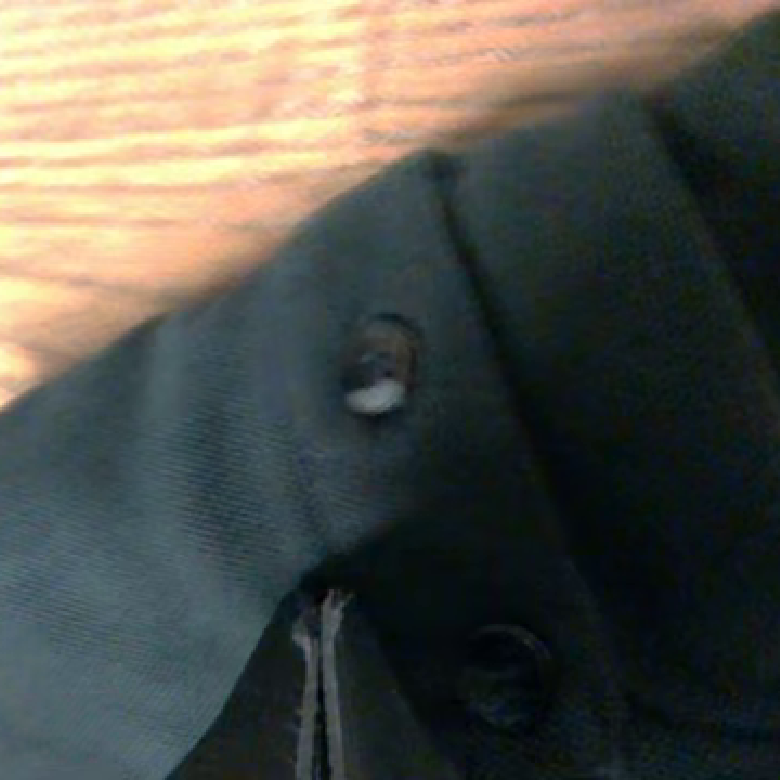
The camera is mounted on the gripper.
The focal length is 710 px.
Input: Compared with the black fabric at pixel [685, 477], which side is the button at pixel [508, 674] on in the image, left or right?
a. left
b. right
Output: a
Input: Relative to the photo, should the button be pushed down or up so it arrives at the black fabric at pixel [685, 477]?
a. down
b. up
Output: b
